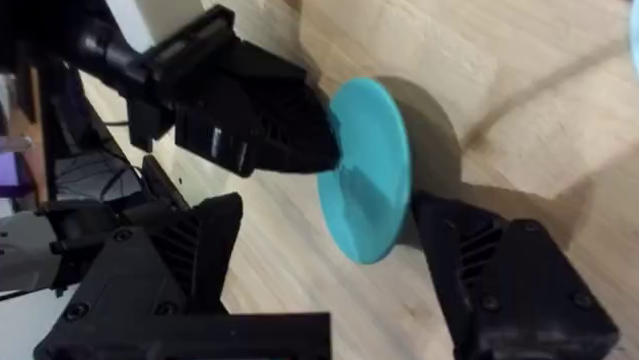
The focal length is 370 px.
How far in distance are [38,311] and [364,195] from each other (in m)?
2.244

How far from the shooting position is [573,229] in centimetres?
18.0

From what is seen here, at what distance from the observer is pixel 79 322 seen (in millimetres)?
110

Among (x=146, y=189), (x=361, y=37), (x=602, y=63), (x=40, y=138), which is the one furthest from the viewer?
(x=40, y=138)

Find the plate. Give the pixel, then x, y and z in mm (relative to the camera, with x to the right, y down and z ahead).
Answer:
(370, 167), at (32, -8, 228)

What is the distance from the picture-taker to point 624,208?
0.164 metres

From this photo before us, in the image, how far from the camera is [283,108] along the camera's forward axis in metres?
0.244

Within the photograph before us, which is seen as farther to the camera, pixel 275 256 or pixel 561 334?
pixel 275 256

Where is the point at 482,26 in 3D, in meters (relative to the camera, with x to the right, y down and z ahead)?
(0.083, -0.078, 0.187)

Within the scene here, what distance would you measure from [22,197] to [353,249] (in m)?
1.988

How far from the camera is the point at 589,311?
10.6 centimetres

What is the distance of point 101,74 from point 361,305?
9.80 inches

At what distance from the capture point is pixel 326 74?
26.6cm

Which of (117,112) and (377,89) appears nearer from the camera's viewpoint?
(377,89)

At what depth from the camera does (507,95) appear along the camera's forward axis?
187mm

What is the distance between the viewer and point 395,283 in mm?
267

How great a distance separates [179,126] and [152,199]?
13.43 inches

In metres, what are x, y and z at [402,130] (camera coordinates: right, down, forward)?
(0.043, -0.026, 0.191)
